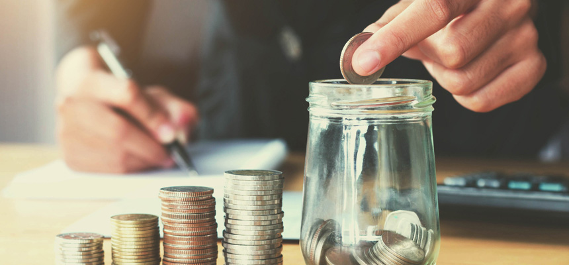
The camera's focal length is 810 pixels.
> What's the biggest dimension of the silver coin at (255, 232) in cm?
2.4 centimetres
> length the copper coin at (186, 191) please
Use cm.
2.3 centimetres
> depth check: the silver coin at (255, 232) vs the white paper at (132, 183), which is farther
the white paper
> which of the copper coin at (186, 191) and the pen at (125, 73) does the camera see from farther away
the pen
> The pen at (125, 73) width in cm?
1.0 centimetres
